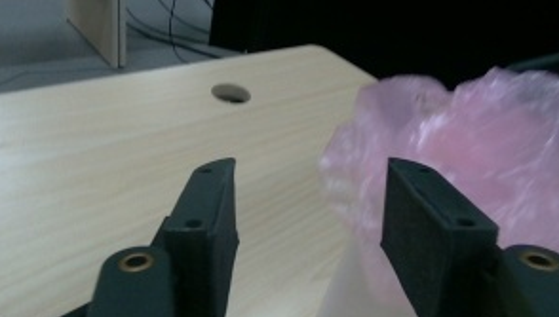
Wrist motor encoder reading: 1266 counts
### What's the depth of point (160, 112) in this frame (centimeters)? No need to be exact. Reply in plain English.
Close to 45 cm.

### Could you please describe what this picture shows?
A dark two-fingered gripper is over a light wood-grain table, beside a pale container with a crinkled translucent pink plastic bag on it.

### Checking: how far is point (206, 14) from my camera right now (centimeters)? No need to be exact. Reply in plain English.
Roughly 232 cm.

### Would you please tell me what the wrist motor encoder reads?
1266 counts

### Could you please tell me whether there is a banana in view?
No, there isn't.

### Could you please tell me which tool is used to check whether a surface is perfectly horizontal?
A spirit level

### What is the distance between the camera and point (44, 0) (centimeters)? No need to be exact. Reply in plain English.
Close to 216 cm.

